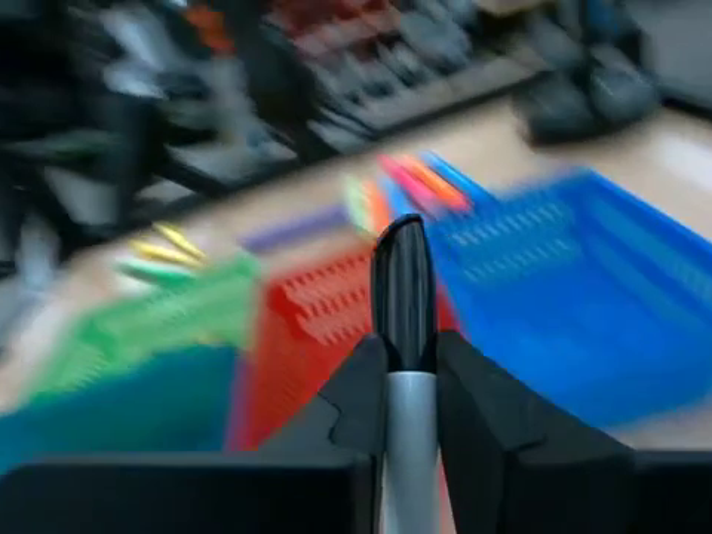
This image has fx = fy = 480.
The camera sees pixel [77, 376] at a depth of 13.1 inches.
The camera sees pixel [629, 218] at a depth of 10.4 inches.
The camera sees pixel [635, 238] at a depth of 10.3 inches.
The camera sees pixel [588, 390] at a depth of 7.6 inches.
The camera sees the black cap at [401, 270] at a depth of 4.0 inches.
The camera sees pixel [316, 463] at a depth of 1.4 inches.
